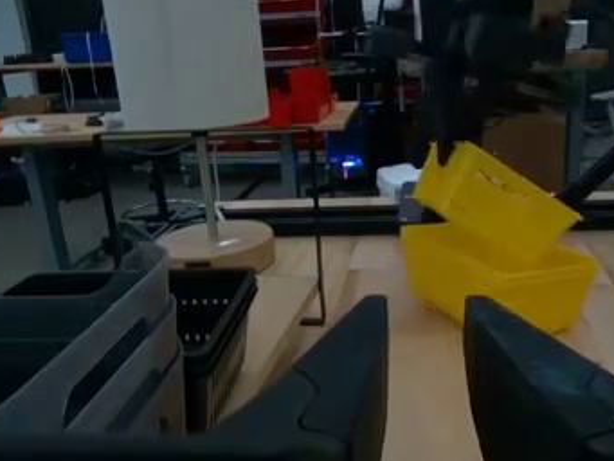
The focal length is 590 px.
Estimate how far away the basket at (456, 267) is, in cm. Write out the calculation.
Real size ≈ 16.1 cm
Opposite edges: (408, 264), (584, 299)
Size in the image = √((584 − 408)² + (299 − 264)²) = 179 px
Distance from the camera = focal length × real size ÷ size in the image = 590 × 16.1 ÷ 179 = 53.1 cm
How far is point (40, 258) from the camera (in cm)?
302.9
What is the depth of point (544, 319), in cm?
50.3
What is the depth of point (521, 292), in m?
0.483
